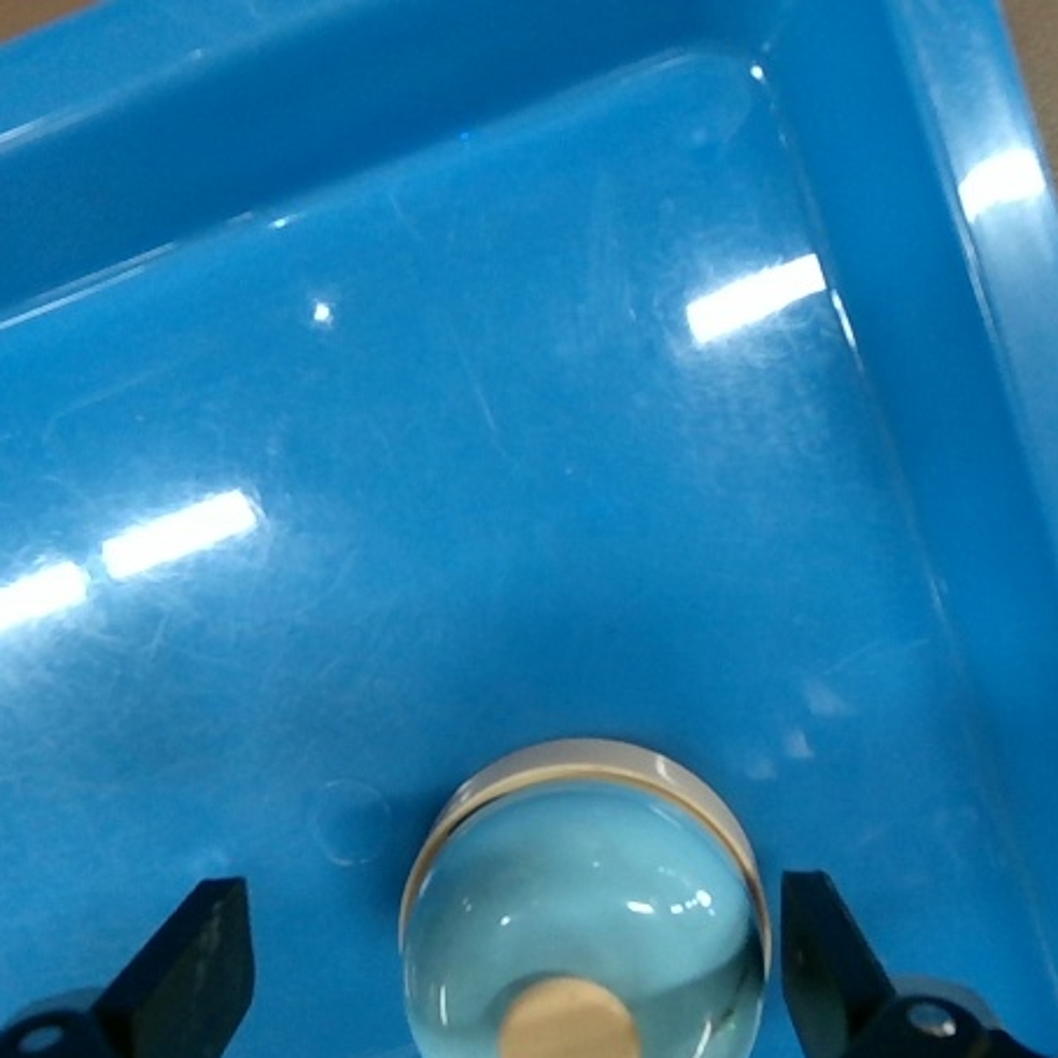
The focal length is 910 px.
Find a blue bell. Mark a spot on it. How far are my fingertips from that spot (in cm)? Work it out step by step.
Where the fingertips would meet: pixel (514, 891), depth ≈ 16.4 cm
Blue bell: pixel (581, 935), depth ≈ 12.7 cm
Forward = object depth − fingertip depth = 12.7 − 16.4 = -3.7 cm
Right of the fingertips ≈ 1.2 cm
Down from the fingertips ≈ -0.7 cm
Distance = √(forward² + right² + down²) = √((-3.7)² + 1.2² + (-0.7)²) = 4.0 cm
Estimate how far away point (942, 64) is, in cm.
12.1
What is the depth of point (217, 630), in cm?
16.3
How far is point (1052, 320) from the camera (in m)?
0.123
